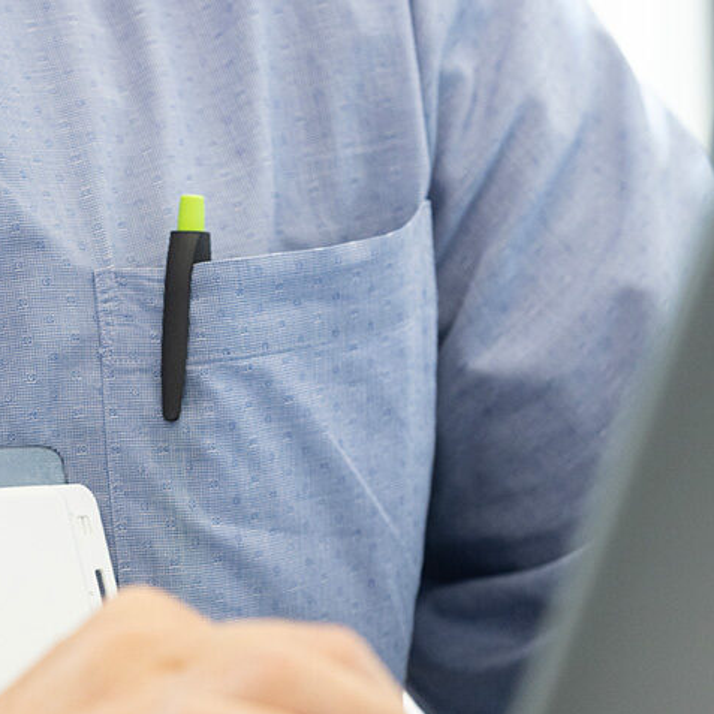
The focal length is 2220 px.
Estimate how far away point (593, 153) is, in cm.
71.4
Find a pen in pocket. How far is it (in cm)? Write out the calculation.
Position in the image: (178, 298)
Opposite edges: (166, 421), (192, 195)
Span in pixels = sqrt((192 - 166)^2 + (421 - 195)^2) = 227 px
Real span: about 6.4 cm
Depth = focal length * real span / span in pixels = 2220 * 6.4 / 227 = 62.6 cm
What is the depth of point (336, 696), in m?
0.386
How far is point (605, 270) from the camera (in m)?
0.701
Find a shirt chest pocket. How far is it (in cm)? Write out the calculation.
Position in the image: (280, 430)
Opposite edges: (250, 612), (309, 250)
Span in pixels = sqrt((309 - 250)^2 + (612 - 250)^2) = 367 px
Real span: about 10.5 cm
Depth = focal length * real span / span in pixels = 2220 * 10.5 / 367 = 63.5 cm
